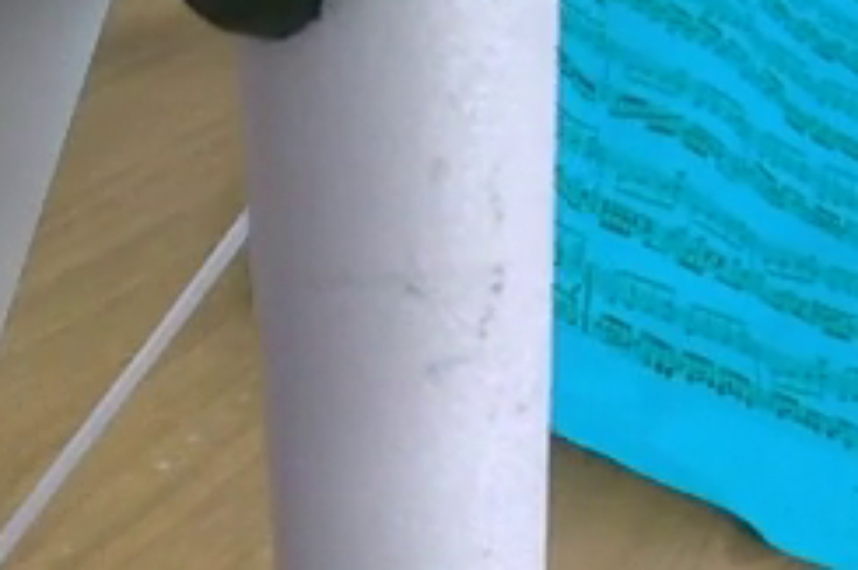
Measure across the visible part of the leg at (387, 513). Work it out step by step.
True size: about 1.3 cm
Edge pixels: (277, 511), (543, 517)
Apparent size = sqrt((543 - 277)^2 + (517 - 511)^2) = 266 px
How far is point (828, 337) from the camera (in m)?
0.390
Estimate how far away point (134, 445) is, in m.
0.291
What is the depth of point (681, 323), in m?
0.365
